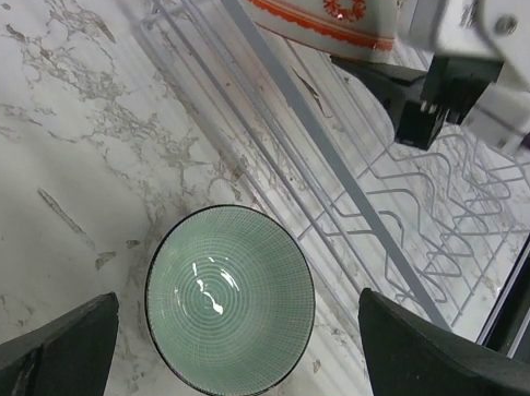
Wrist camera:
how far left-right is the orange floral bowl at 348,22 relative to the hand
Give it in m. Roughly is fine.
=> right: 0.07 m
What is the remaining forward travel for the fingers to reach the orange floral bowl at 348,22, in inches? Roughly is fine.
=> about 7 in
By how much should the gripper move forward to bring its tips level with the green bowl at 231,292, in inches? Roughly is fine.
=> about 3 in
